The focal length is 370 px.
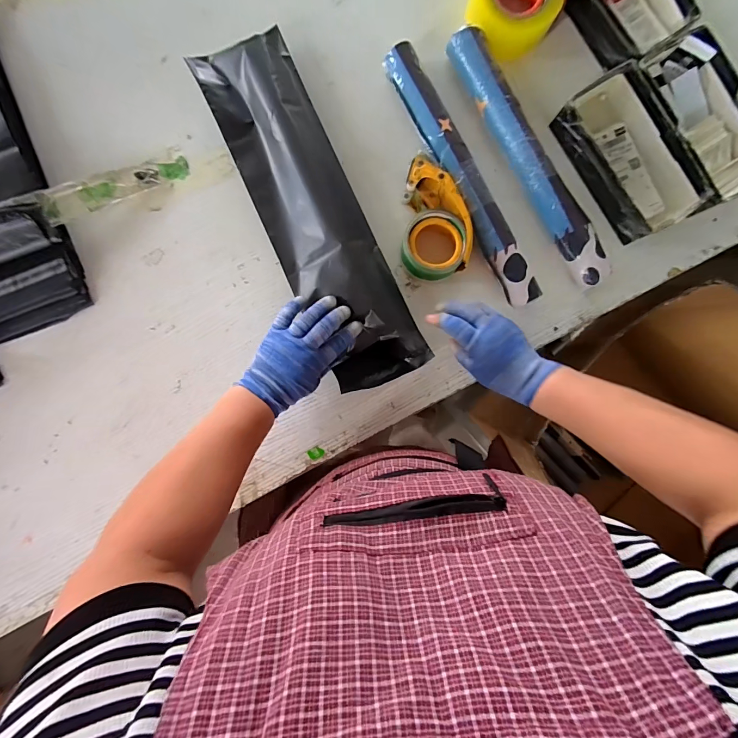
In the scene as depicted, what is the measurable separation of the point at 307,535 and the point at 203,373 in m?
0.351

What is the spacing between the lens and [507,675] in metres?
0.179

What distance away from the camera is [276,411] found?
17.84 inches

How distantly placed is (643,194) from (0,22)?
88.2cm

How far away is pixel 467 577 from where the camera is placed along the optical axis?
0.733 ft

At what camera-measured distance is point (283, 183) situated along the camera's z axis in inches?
19.21

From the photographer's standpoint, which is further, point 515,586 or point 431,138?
point 431,138

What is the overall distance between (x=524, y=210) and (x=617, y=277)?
16.7cm

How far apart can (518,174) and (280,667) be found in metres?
0.584

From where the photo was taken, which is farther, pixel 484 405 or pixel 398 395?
pixel 484 405

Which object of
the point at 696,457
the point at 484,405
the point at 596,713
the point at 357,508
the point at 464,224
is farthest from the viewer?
the point at 484,405

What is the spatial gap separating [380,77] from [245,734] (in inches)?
26.57

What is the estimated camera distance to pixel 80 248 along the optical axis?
0.505m

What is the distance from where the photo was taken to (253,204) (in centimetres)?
49.6

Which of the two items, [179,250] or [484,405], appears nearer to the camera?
[179,250]

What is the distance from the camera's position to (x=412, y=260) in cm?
48.9

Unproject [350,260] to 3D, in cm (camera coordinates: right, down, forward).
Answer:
(-2.3, -13.8, 47.4)

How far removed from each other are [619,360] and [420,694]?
1.272m

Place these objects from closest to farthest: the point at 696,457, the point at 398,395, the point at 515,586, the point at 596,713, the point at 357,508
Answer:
1. the point at 596,713
2. the point at 515,586
3. the point at 357,508
4. the point at 696,457
5. the point at 398,395

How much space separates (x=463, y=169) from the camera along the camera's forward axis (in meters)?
0.486

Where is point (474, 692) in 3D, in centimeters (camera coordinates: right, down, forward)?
(5.0, 15.2, 17.4)

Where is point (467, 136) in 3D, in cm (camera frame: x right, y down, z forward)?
(14.1, -33.1, 52.8)

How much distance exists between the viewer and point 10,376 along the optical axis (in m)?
0.513
